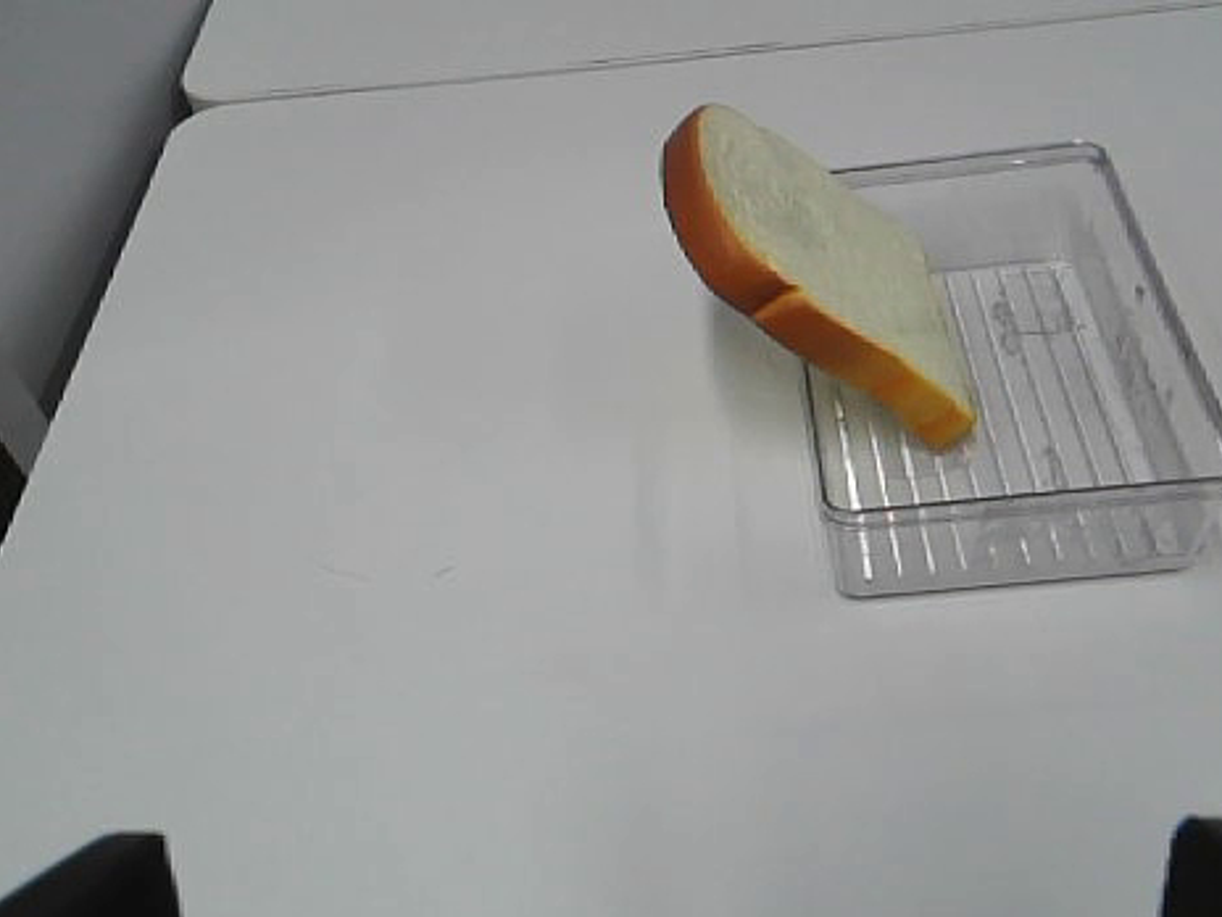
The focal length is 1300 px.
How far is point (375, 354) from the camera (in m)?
0.554
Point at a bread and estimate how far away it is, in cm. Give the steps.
Position in the image: (780, 238)
Endpoints: (664, 152), (970, 380)
Apparent size = sqrt((970 - 664)**2 + (380 - 152)**2) = 382 px
True size ~ 14.1 cm
Distance = focal length * true size / apparent size = 1300 * 14.1 / 382 = 48.0 cm
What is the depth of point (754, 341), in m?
0.538
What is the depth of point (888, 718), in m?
0.416
